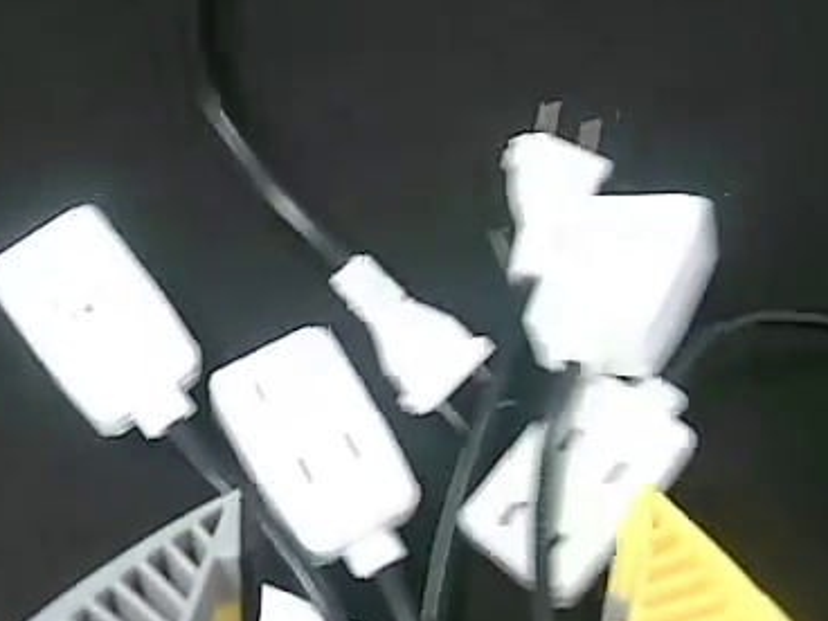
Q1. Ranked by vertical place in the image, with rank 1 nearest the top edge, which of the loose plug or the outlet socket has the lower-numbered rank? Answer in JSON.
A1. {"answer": "the loose plug"}

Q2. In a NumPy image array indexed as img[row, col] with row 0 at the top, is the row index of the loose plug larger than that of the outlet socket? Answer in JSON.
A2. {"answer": "no"}

